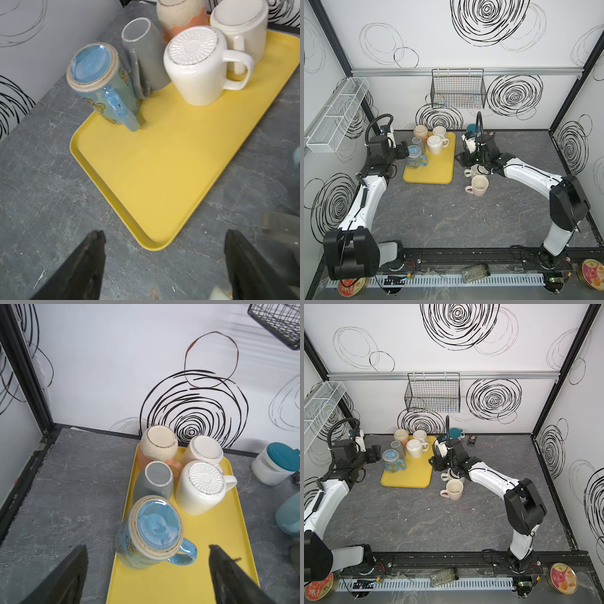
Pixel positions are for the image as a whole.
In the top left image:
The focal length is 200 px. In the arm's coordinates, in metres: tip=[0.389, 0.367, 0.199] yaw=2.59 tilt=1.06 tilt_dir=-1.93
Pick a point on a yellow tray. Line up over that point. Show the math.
Yellow tray: pixel (163, 165)
Where the gripper would land: (211, 252)
Offset right in the picture ~ -0.059 m
Offset up in the picture ~ 0.112 m
Picture right, in the arm's axes = (cos(yaw), sin(yaw)) = (cos(2.59), sin(2.59)) = (-0.852, 0.524)
Picture up, in the arm's axes = (-sin(yaw), cos(yaw)) = (-0.524, -0.852)
Move = offset right * picture right + offset up * picture up = -0.059 * (-0.852, 0.524) + 0.112 * (-0.524, -0.852) = (-0.008, -0.126) m
New position = tip + move = (0.389, 0.367) + (-0.008, -0.126) = (0.381, 0.241) m
Length of the move = sqrt((-0.008)**2 + (-0.126)**2) = 0.126 m
Lined up already (within 0.02 m)? 0.126 >= 0.02, so no
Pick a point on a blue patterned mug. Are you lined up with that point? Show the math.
Blue patterned mug: pixel (98, 82)
Where the gripper would land: (211, 252)
Offset right in the picture ~ -0.114 m
Offset up in the picture ~ 0.188 m
Picture right, in the arm's axes = (cos(yaw), sin(yaw)) = (cos(2.59), sin(2.59)) = (-0.852, 0.524)
Picture up, in the arm's axes = (-sin(yaw), cos(yaw)) = (-0.524, -0.852)
Move = offset right * picture right + offset up * picture up = -0.114 * (-0.852, 0.524) + 0.188 * (-0.524, -0.852) = (-0.001, -0.220) m
New position = tip + move = (0.389, 0.367) + (-0.001, -0.220) = (0.388, 0.147) m
Length of the move = sqrt((-0.001)**2 + (-0.220)**2) = 0.220 m
Lined up (within 0.02 m)? 0.220 >= 0.02, so no
